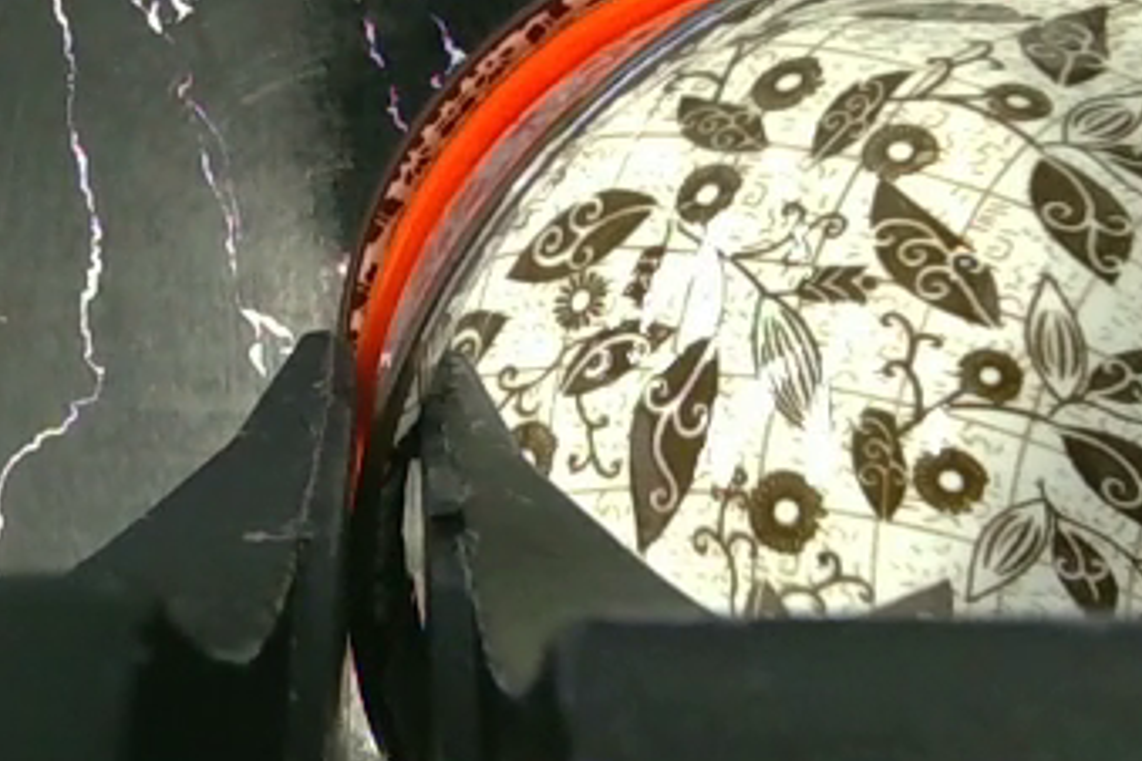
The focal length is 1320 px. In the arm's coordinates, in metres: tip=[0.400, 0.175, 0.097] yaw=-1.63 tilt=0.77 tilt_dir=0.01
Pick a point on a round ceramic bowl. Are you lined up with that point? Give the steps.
Round ceramic bowl: pixel (938, 277)
Where the gripper would land, going straight down: (432, 266)
Error right in the picture ≈ 0.066 m
Error up in the picture ≈ 0.010 m
Picture right, in the arm's axes = (cos(yaw), sin(yaw)) = (cos(-1.63), sin(-1.63)) = (-0.059, -0.998)
Picture up, in the arm's axes = (-sin(yaw), cos(yaw)) = (0.998, -0.059)
Move = error right × picture right + error up × picture up = 0.066 × (-0.059, -0.998) + 0.010 × (0.998, -0.059) = (0.006, -0.066) m
New position = tip + move = (0.400, 0.175) + (0.006, -0.066) = (0.406, 0.109) m
Distance to move = √(0.006² + (-0.066)²) = 0.066 m
Lined up (within 0.02 m)? 0.066 ≥ 0.02, so no
